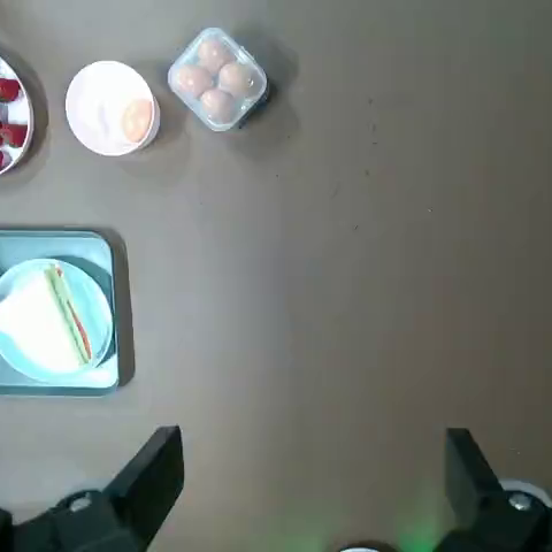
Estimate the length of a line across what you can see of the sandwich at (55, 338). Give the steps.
Actual size ~ 13.4 cm
Edge pixels: (17, 290), (78, 367)
Apparent size = sqrt((78 - 17)**2 + (367 - 290)**2) = 98 px
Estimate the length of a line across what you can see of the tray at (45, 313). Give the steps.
Actual size ~ 25.3 cm
Edge pixels: (45, 395), (46, 230)
Apparent size = sqrt((46 - 45)**2 + (395 - 230)**2) = 165 px
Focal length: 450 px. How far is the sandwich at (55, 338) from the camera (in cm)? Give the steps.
Depth = focal length * actual size / apparent size = 450 * 13.4 / 98 = 61.5 cm
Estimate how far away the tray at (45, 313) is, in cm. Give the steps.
Depth = focal length * actual size / apparent size = 450 * 25.3 / 165 = 69.0 cm
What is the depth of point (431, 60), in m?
0.595
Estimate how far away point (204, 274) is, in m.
0.650
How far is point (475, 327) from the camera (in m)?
0.646
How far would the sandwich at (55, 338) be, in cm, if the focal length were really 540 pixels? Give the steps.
Depth = focal length * actual size / apparent size = 540 * 13.4 / 98 = 73.8 cm
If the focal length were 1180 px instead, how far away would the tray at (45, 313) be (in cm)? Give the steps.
Depth = focal length * actual size / apparent size = 1180 * 25.3 / 165 = 180.9 cm
